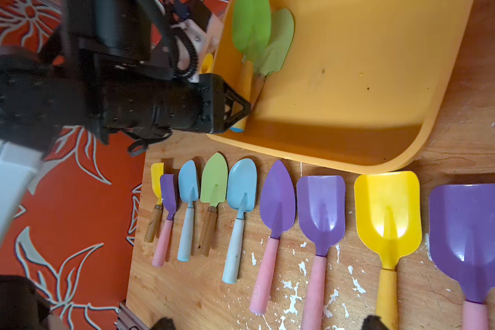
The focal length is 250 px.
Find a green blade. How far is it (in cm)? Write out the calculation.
Position in the image: (250, 16)
Endpoints: (233, 18), (271, 18)
Apparent size = 271 - 233 = 38 px
Physical size ~ 6.6 cm
Distance from the camera = focal length * physical size / apparent size = 250 * 6.6 / 38 = 43.4 cm
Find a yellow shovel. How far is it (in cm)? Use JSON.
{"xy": [386, 194], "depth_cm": 27.9}
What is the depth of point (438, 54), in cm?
27.2
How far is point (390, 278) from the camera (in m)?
0.267
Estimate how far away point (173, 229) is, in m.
0.591
